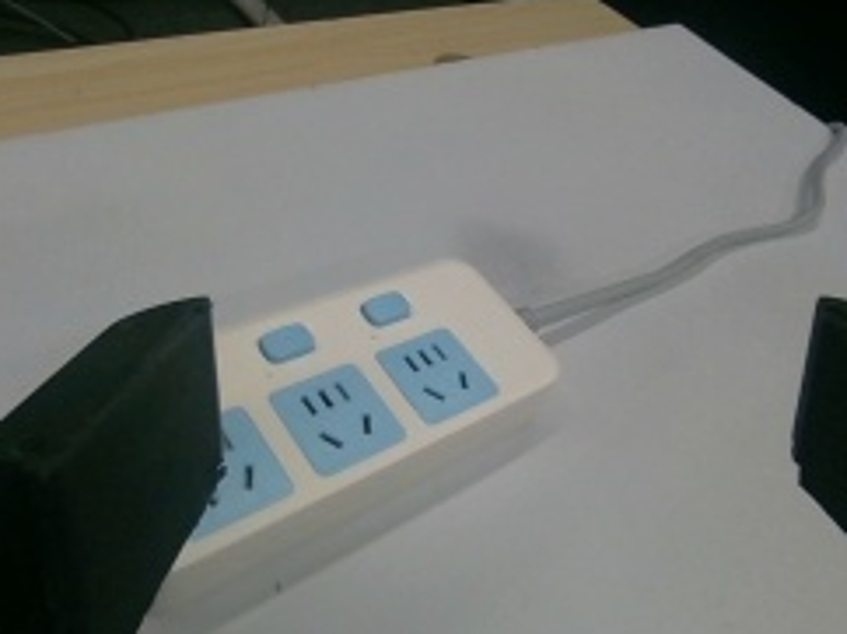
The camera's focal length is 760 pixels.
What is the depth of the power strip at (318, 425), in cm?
25.8
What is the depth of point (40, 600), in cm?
6.3
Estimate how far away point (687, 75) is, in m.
0.597
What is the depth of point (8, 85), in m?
0.390
